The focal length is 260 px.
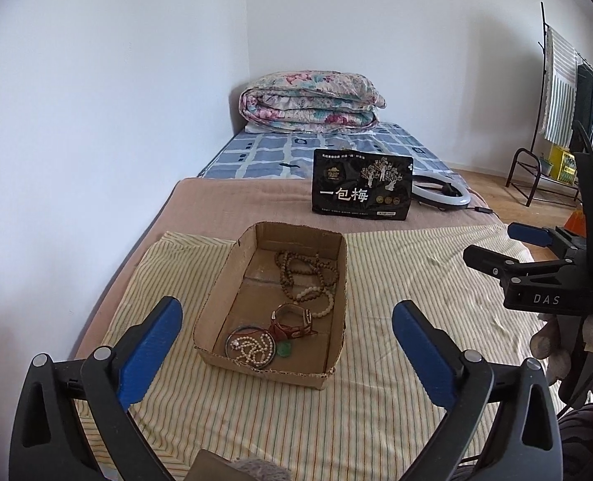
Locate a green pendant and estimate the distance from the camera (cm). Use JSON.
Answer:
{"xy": [283, 351], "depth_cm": 31.8}

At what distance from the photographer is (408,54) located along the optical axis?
1.266 meters

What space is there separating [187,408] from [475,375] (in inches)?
12.37

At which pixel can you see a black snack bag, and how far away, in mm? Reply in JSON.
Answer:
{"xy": [363, 190], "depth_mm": 562}

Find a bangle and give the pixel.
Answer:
(251, 346)

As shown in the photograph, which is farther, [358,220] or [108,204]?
[358,220]

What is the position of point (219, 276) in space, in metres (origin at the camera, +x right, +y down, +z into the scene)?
(-0.108, 0.052, 0.349)

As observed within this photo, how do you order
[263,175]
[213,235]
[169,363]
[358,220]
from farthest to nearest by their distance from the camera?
[263,175] → [358,220] → [213,235] → [169,363]

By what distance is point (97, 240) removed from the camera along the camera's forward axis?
1.220ft

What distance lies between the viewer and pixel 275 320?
33.6 centimetres

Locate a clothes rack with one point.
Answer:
[566,91]

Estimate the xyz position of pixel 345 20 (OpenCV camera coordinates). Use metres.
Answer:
(0.334, -1.393, 1.159)

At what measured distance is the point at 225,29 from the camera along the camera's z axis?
861 mm

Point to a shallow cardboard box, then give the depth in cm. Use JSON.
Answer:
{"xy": [218, 294], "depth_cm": 34.1}

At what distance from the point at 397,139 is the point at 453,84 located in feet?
2.857

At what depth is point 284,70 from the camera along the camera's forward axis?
4.585 feet

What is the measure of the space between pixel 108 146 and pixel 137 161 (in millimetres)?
108

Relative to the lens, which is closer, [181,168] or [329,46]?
[181,168]

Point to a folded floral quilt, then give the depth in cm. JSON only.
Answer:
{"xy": [309, 99], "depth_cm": 112.0}

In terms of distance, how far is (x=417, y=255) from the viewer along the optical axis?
476mm

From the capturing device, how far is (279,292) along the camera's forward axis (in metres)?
0.402

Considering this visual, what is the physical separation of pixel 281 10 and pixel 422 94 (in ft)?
3.684

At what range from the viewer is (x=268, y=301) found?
1.274ft
